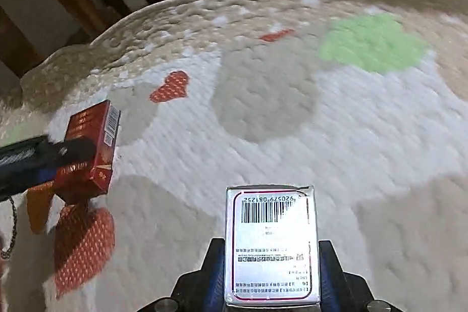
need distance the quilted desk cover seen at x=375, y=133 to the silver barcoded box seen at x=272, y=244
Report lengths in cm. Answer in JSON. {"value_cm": 11.8}
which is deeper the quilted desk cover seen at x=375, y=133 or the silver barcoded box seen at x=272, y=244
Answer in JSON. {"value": "quilted desk cover"}
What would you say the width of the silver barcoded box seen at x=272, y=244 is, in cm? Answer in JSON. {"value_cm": 3.3}
